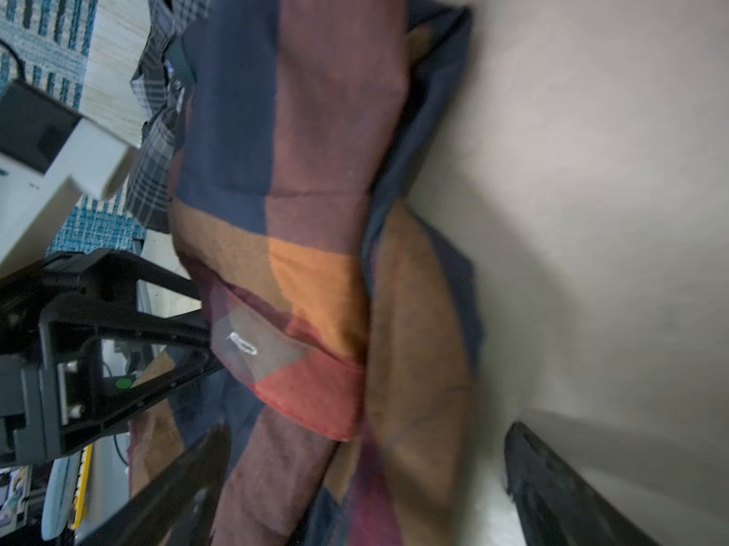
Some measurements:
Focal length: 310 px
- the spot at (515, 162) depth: 0.104 m
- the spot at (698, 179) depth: 0.074 m
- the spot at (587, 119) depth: 0.091 m
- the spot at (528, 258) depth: 0.100 m
